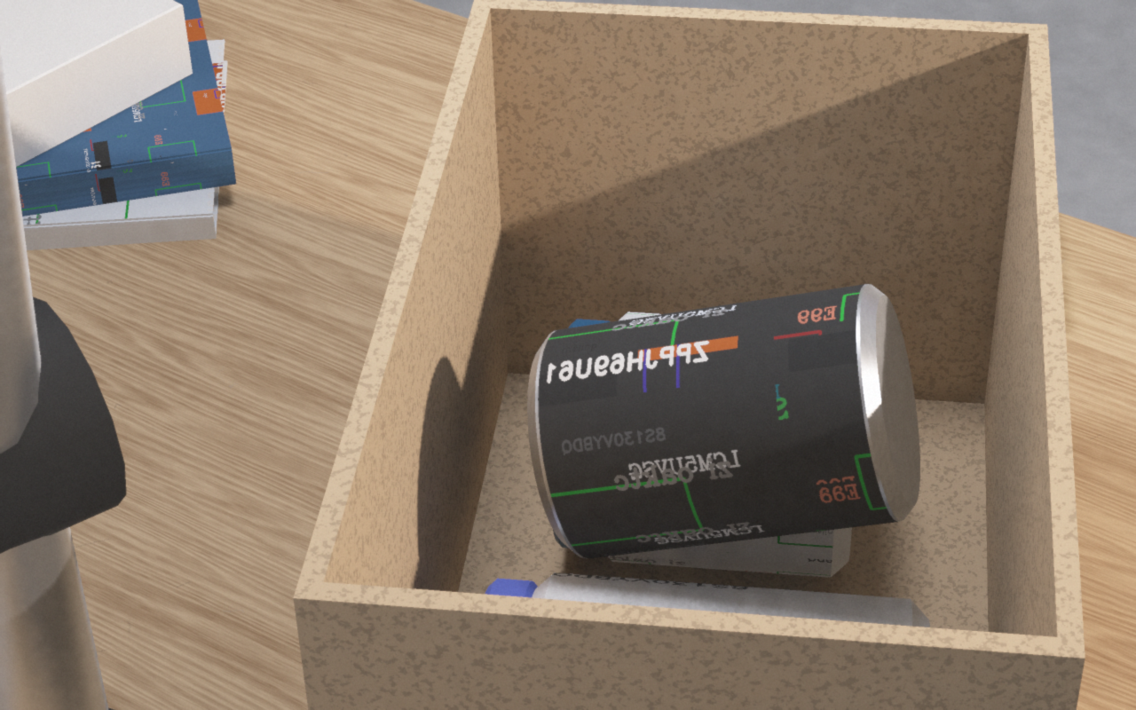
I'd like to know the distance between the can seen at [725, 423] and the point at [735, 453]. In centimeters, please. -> 1.0 centimetres.
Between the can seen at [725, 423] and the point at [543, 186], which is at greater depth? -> The point at [543, 186].
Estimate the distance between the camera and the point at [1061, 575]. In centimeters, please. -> 60.4 centimetres.
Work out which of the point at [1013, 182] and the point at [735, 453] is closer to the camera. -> The point at [735, 453].
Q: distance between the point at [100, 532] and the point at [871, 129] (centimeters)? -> 31.9 centimetres.
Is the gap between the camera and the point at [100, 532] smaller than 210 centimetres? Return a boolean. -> True
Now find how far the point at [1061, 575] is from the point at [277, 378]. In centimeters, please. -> 41.6 centimetres.
